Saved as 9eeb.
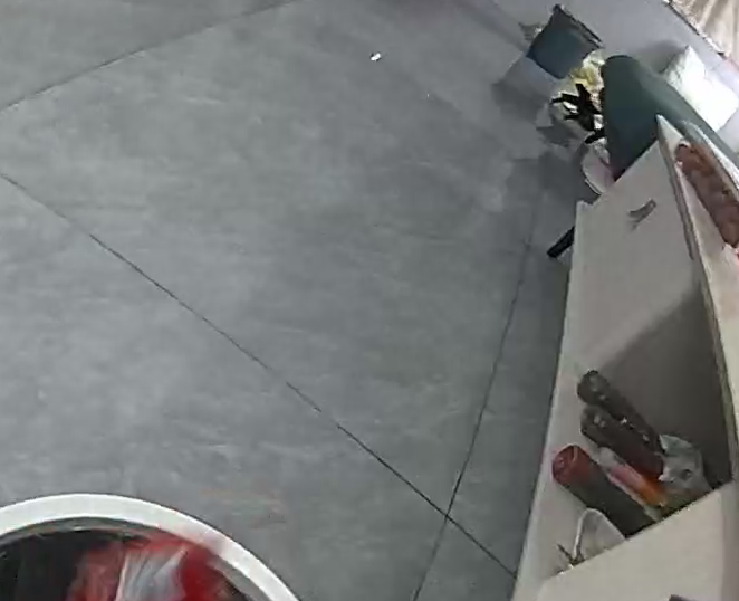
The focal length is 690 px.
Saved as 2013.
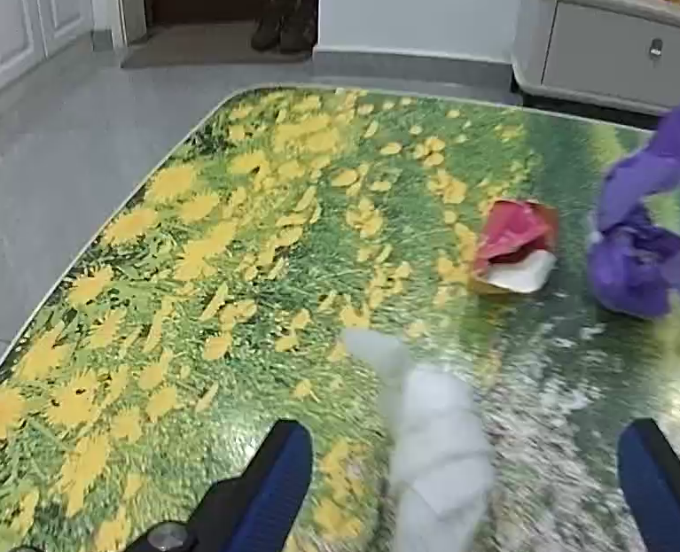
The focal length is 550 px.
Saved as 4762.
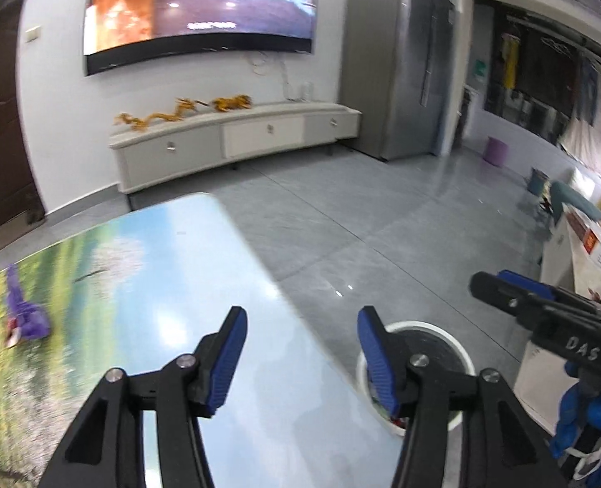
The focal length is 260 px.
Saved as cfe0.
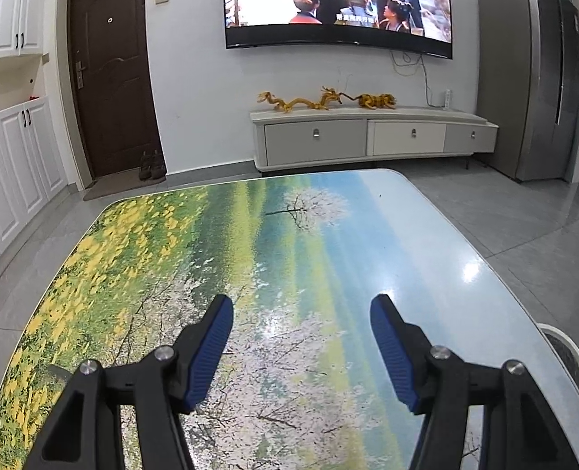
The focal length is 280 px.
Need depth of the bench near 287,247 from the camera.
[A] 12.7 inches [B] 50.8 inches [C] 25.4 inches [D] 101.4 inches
A
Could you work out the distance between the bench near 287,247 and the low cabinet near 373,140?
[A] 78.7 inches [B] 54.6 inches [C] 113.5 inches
B
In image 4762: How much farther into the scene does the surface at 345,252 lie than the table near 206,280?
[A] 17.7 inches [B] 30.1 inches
B
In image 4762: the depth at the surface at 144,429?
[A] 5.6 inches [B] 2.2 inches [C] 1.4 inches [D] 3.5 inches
A
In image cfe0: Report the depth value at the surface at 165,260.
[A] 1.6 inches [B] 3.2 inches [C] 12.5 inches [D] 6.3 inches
C
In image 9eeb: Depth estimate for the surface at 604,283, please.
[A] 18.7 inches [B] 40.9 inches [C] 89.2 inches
B
